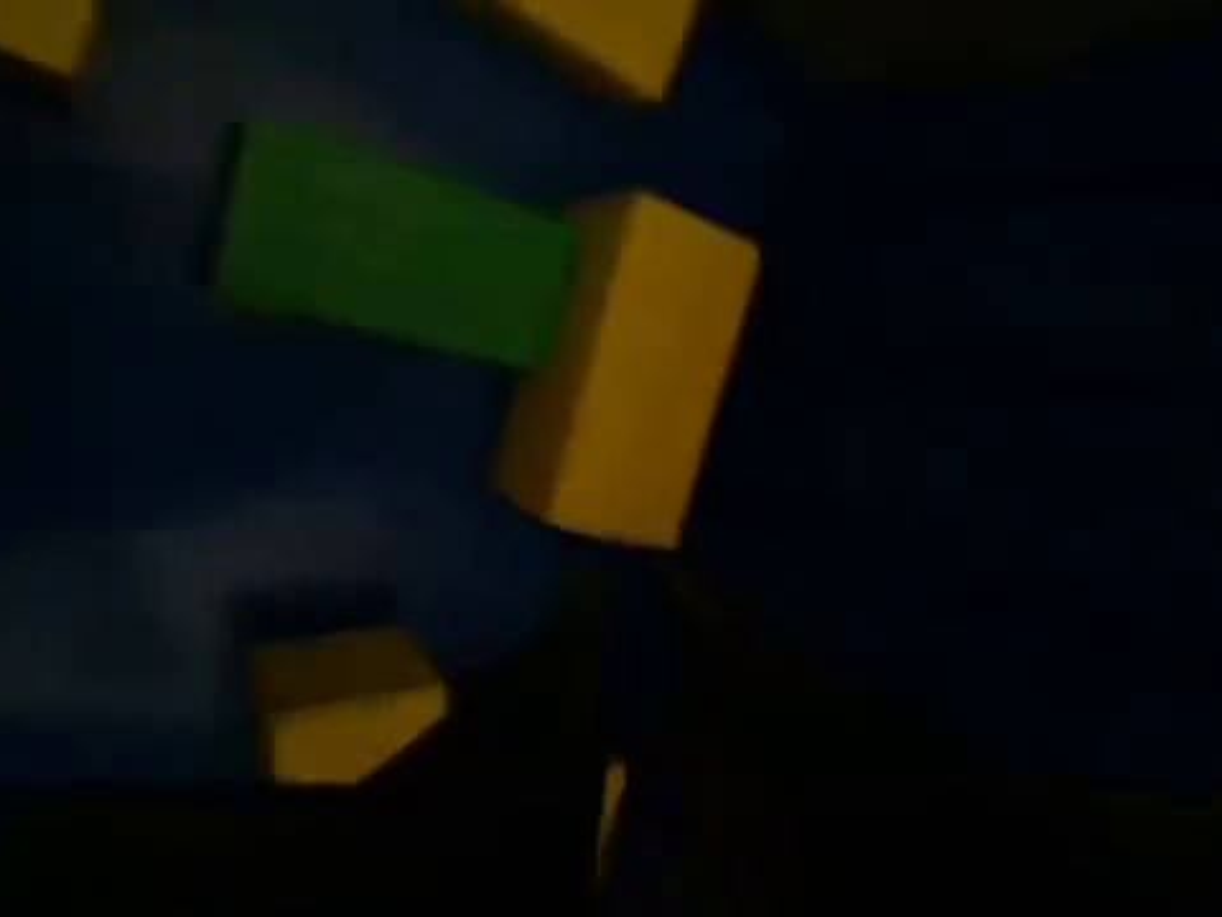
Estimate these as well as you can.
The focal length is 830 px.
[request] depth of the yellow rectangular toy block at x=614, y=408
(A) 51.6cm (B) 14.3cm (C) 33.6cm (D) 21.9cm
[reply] B
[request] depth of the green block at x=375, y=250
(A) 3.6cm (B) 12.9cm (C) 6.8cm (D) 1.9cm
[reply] B
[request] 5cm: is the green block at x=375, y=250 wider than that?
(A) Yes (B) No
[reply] B
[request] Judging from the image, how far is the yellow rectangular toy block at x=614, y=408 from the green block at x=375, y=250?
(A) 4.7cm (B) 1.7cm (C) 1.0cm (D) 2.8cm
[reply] A
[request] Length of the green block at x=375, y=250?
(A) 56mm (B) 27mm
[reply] A
